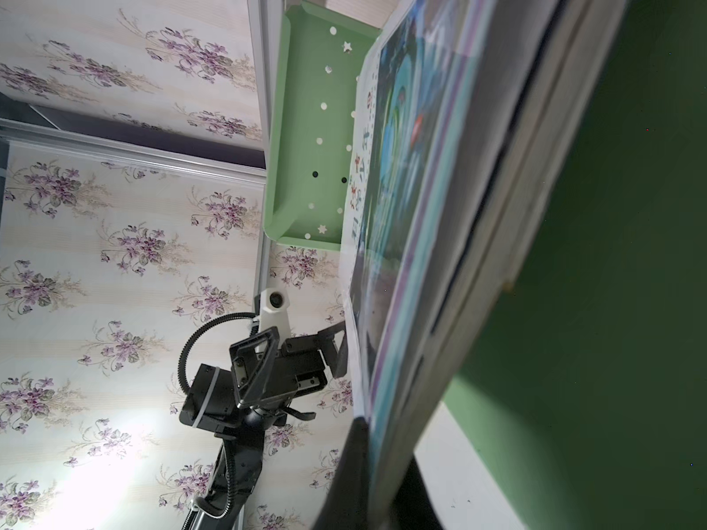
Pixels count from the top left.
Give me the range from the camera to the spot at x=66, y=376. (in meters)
approximately 0.739 m
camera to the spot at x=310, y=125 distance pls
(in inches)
approximately 11.4 in
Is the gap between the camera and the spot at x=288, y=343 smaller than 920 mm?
yep
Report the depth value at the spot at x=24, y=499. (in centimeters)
approximately 71.5 cm
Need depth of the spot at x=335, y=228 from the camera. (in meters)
approximately 0.323 m
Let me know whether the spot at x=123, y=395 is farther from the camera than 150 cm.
nope
